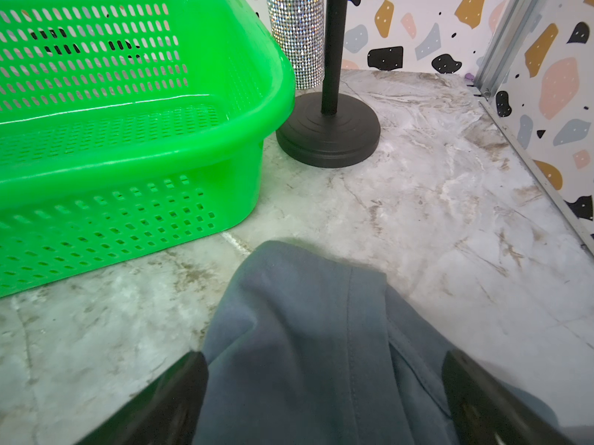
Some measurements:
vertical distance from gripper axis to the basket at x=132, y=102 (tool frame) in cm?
Up 7.4 cm.
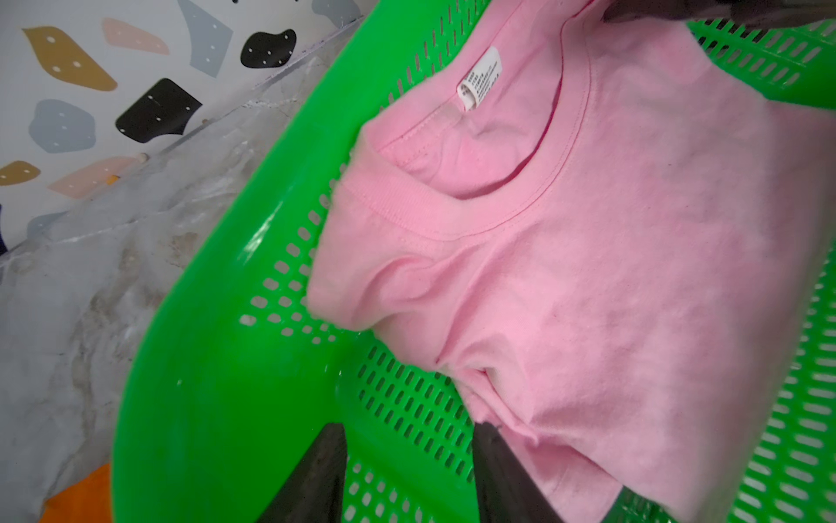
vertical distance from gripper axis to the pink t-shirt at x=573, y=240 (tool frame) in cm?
Up 2.7 cm.
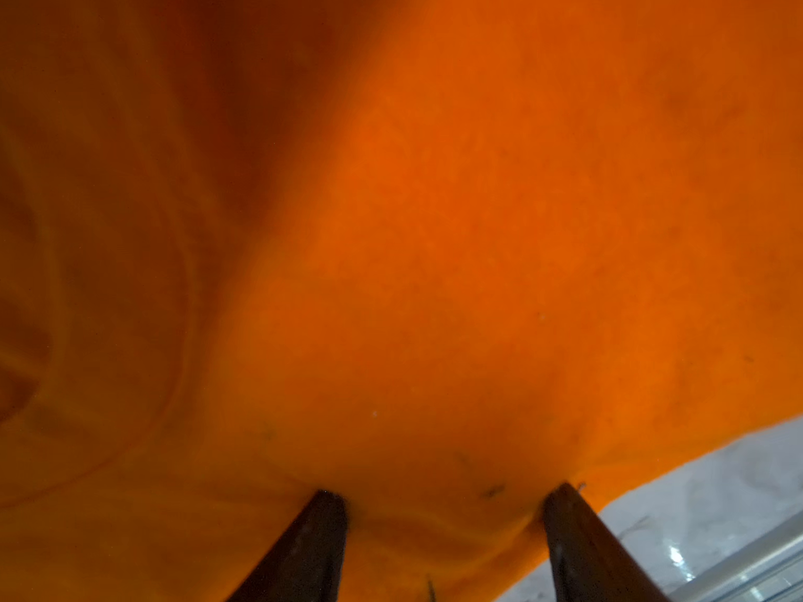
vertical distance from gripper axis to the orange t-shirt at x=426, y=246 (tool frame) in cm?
Up 6.8 cm.
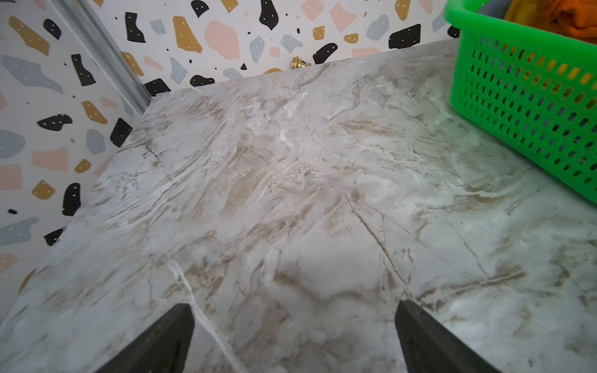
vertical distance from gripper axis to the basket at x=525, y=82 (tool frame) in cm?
Up 8.6 cm.
